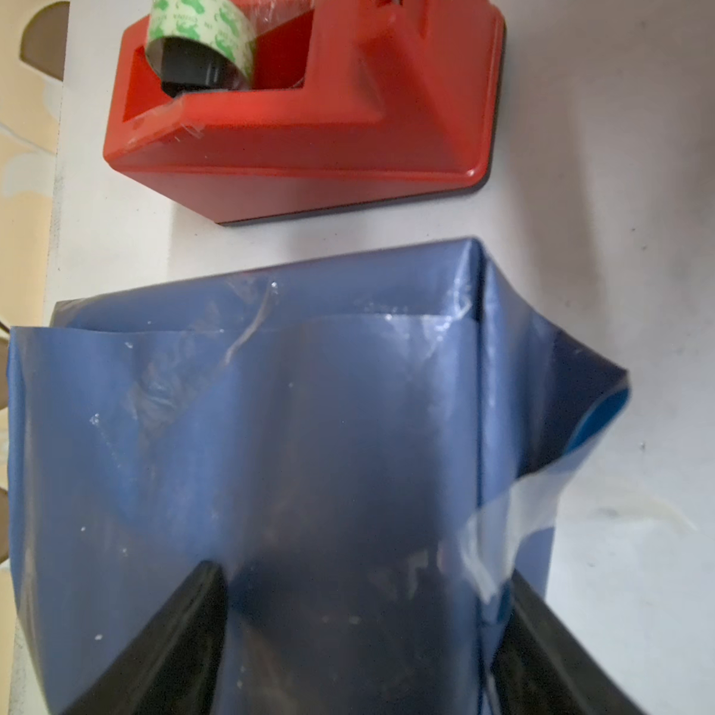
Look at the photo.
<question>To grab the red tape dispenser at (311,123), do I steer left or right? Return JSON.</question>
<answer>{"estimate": "left"}</answer>
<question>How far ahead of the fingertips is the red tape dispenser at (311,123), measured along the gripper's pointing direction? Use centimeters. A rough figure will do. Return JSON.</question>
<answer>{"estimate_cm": 8}</answer>
